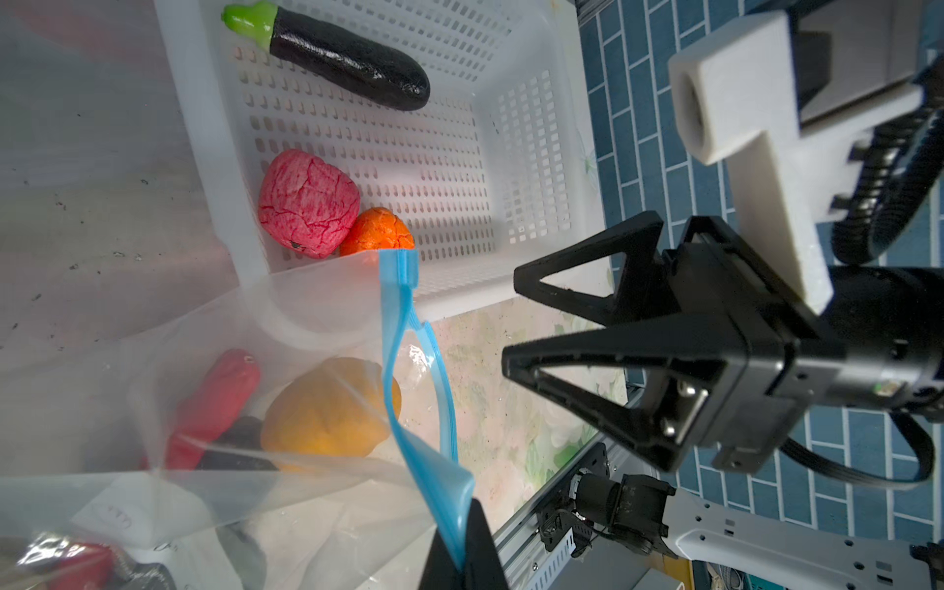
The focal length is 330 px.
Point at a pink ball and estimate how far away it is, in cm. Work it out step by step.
Pixel: (309, 197)
Opposite edges: (282, 245), (328, 164)
Size in pixels = √((328 − 282)² + (245 − 164)²) = 93 px
True size ≈ 5.6 cm
Distance = focal length × true size / size in pixels = 330 × 5.6 / 93 = 19.9 cm
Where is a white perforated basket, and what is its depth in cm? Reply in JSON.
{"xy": [473, 164], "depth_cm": 41.2}
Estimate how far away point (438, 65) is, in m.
0.347
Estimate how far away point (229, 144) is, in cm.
16.2
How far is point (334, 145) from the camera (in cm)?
29.9
